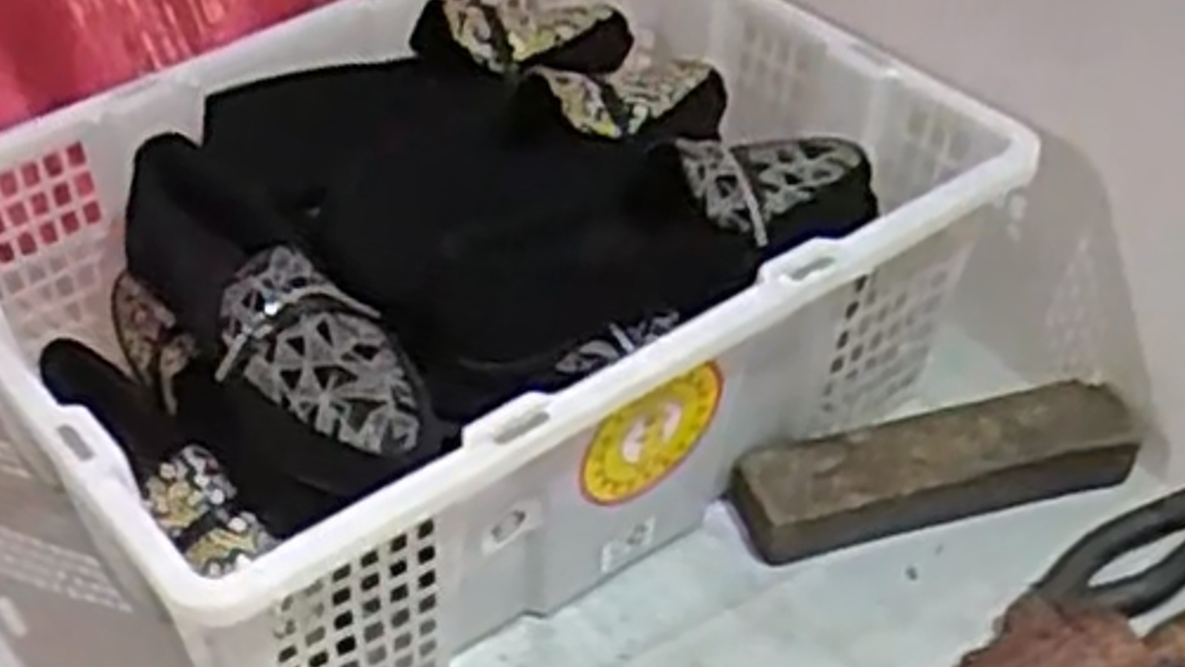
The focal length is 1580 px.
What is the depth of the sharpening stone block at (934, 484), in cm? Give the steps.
Edges: (735, 516), (1138, 420)
Actual size ≈ 21.1 cm
Size in pixels = √((1138 − 735)² + (516 − 420)²) = 414 px
Distance = focal length × actual size / size in pixels = 1580 × 21.1 / 414 = 80.5 cm
